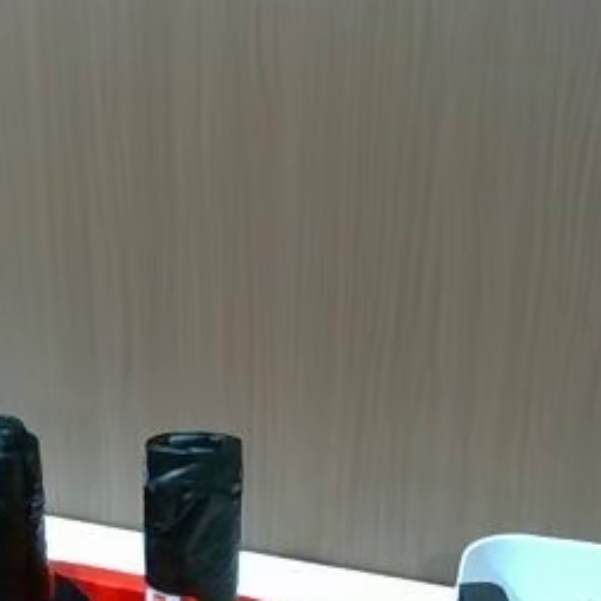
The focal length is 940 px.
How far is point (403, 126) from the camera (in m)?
0.536
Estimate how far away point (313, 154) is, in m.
0.559
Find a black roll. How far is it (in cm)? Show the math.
Position in the image: (190, 467)
Opposite edges: (147, 600), (235, 600)
Apparent size = 235 − 147 = 88 px
Actual size ≈ 4.1 cm
Depth = focal length × actual size / apparent size = 940 × 4.1 / 88 = 43.8 cm
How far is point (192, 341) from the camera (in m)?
0.623
